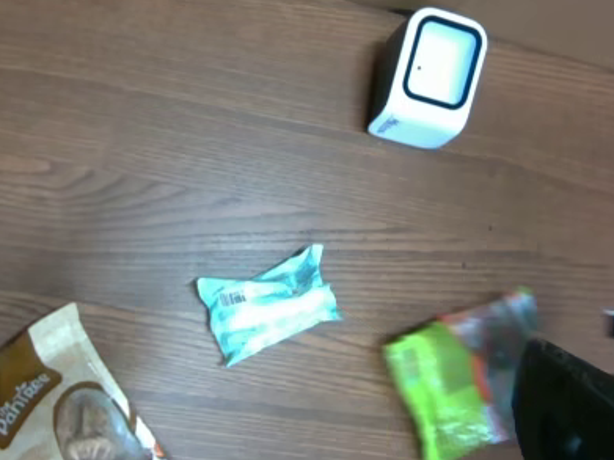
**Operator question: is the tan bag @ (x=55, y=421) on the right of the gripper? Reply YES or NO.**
NO.

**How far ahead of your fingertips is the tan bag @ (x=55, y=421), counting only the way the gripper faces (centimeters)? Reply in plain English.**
The approach depth from the fingertips to the tan bag @ (x=55, y=421) is about 21.0 cm.

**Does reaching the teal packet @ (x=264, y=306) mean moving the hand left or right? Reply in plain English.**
To bring the tool in line with the teal packet @ (x=264, y=306), nudge it right.

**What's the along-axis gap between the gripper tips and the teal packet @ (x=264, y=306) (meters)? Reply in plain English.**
Only counting the approach direction, the teal packet @ (x=264, y=306) is forward of the fingertip plane by 0.320 m.

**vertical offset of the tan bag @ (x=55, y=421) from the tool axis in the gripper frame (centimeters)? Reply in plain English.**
For the arm to point straight at the tan bag @ (x=55, y=421), its up/down shift in the gripper's own frame is 27.2 cm down.

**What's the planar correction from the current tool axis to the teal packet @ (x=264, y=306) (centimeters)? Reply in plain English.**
The sideways and vertical offset from the gripper's axis to the teal packet @ (x=264, y=306) is 2.3 cm right and 24.5 cm down.

